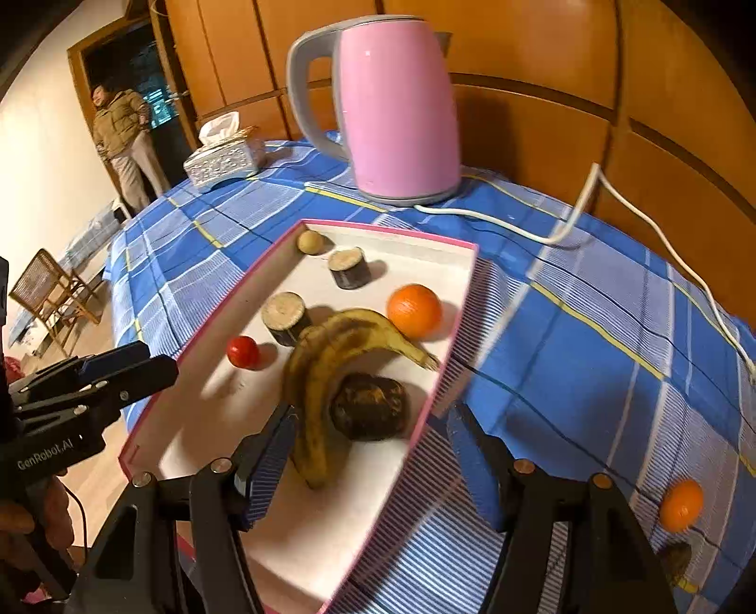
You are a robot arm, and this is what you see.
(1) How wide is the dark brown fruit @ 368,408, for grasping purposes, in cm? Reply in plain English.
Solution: Looks like 4.4 centimetres.
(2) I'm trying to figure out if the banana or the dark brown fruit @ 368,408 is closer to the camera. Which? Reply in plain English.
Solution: The dark brown fruit is nearer.
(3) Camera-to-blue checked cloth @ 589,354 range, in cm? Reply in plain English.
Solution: 19.0 centimetres from the camera.
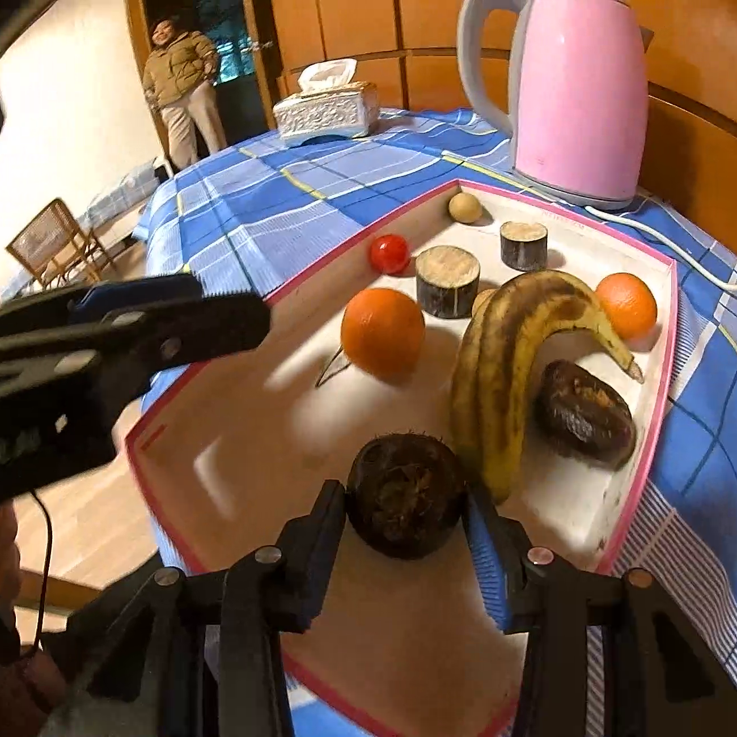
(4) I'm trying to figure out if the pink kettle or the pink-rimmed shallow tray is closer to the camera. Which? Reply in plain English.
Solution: The pink-rimmed shallow tray is nearer.
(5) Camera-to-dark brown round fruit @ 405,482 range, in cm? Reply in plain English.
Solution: 10.2 centimetres from the camera.
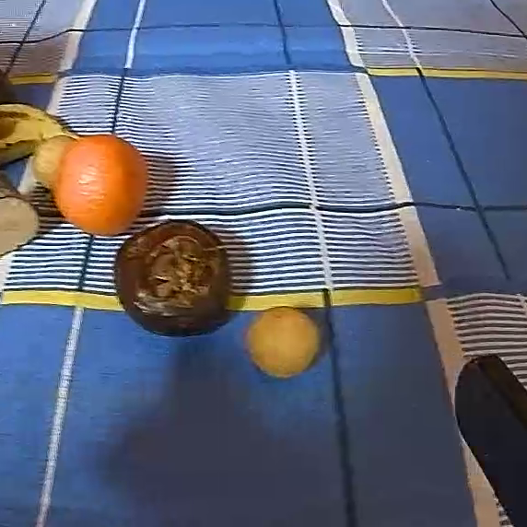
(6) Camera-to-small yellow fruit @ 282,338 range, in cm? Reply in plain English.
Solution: 17.6 centimetres from the camera.
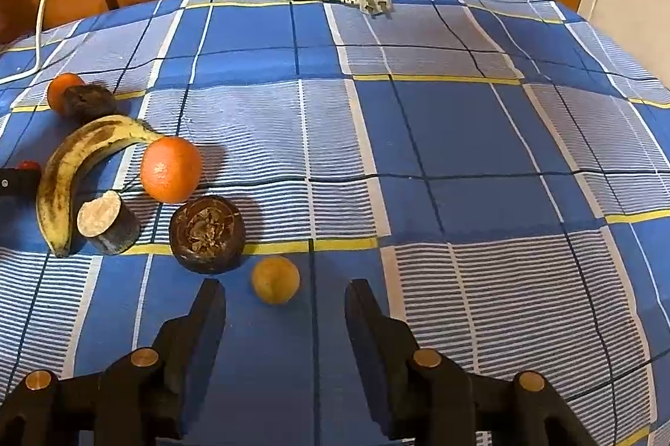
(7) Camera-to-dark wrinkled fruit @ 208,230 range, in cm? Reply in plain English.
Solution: 18.5 centimetres from the camera.
